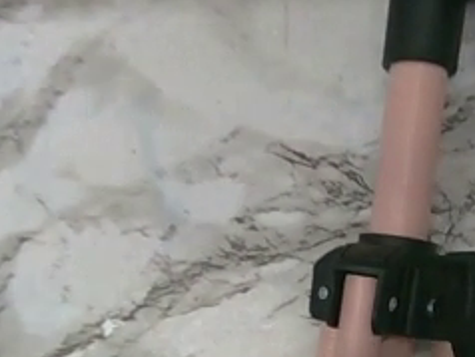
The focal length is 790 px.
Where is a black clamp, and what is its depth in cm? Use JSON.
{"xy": [436, 298], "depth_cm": 23.0}
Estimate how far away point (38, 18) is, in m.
0.322
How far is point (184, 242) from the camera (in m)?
0.301
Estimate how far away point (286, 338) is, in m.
0.289
